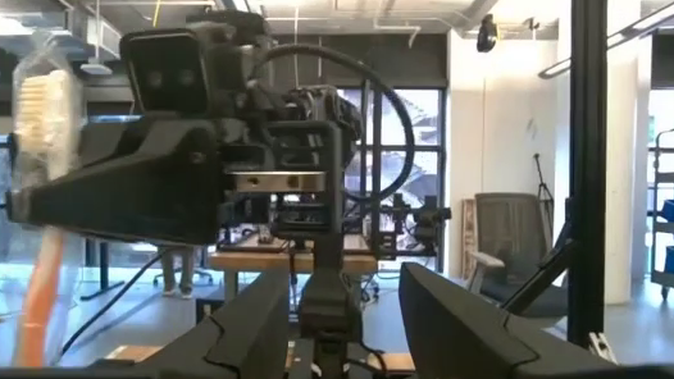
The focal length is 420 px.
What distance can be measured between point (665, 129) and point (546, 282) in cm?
475.2

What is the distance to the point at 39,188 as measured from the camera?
0.130 m

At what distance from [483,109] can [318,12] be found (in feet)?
6.522

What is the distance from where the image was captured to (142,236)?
167 millimetres

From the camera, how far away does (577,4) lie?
60.5 cm

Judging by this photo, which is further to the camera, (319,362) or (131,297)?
(131,297)

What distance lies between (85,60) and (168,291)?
8.257 ft

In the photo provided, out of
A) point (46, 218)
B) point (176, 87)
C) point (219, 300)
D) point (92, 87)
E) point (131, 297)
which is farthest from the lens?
point (92, 87)

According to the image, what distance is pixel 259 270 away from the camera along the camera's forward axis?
1.826 m

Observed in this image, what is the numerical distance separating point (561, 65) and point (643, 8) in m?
0.721

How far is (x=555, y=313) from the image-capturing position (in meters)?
2.210

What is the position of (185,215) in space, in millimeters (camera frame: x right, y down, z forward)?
(-70, 12, 186)

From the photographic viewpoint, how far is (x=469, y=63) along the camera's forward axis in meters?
4.456

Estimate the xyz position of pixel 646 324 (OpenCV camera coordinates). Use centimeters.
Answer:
(251.1, 110.1, 347.0)

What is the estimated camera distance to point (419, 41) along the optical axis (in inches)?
185.78

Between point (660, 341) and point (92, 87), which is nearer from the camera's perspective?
point (660, 341)

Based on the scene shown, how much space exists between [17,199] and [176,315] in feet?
12.047

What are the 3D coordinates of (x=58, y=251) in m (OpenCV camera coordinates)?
(-0.098, 0.022, 0.139)

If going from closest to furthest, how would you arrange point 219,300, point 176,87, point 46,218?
point 46,218, point 176,87, point 219,300

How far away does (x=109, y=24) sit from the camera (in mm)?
4318

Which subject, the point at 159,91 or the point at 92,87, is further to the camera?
the point at 92,87

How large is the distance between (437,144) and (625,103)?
67.18 inches

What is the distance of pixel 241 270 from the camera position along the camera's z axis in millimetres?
1831
